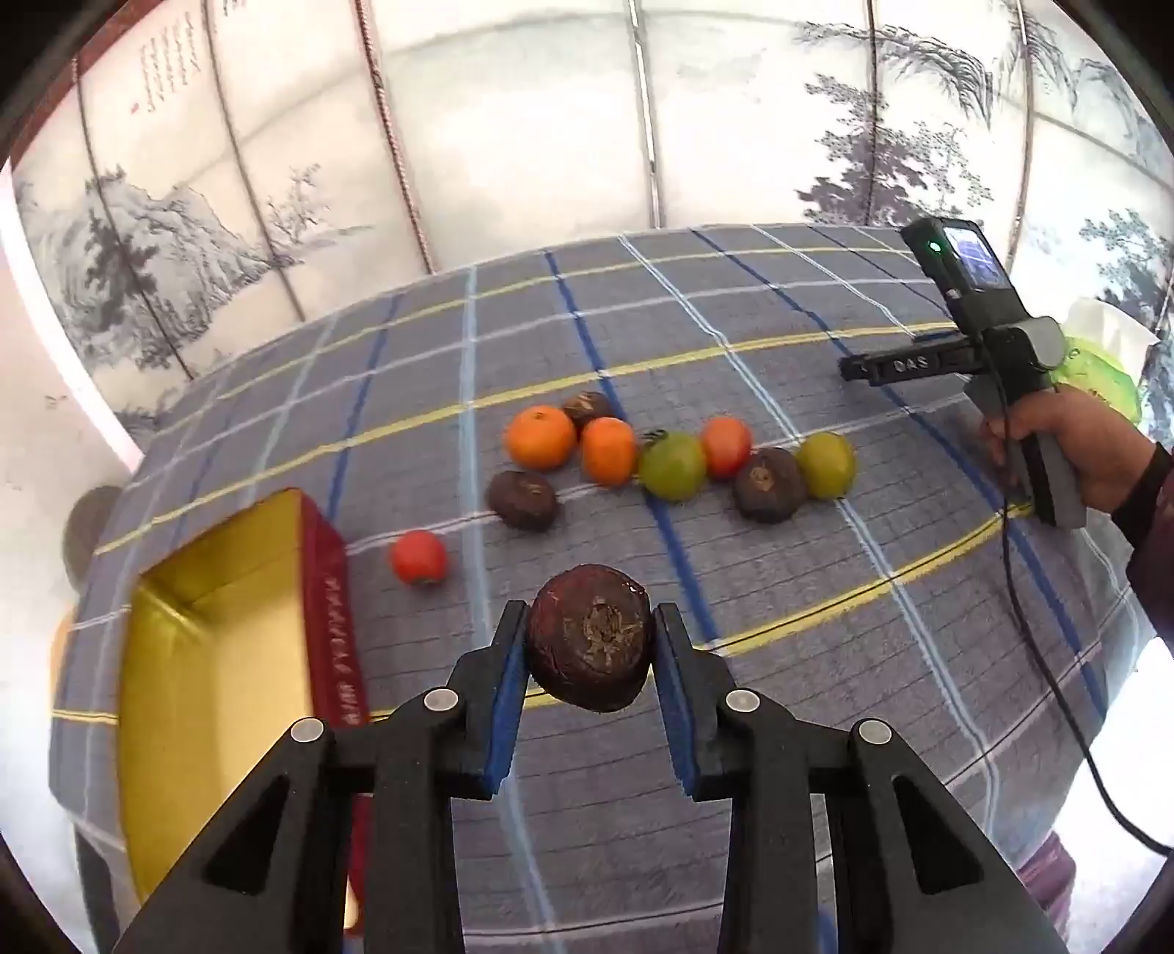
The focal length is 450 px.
Does the dark maroon round fruit at [523, 498] measure wider than 2cm? Yes or no?
Answer:
Yes.
the spot where the dark maroon round fruit at [523, 498] is: what camera-relative move (left/right, up/down, forward/back) gets the red fruit at [417, 558] there? Answer in centimeters. Use signs: + is right and up and forward.
Answer:
5.3, 3.0, 1.4
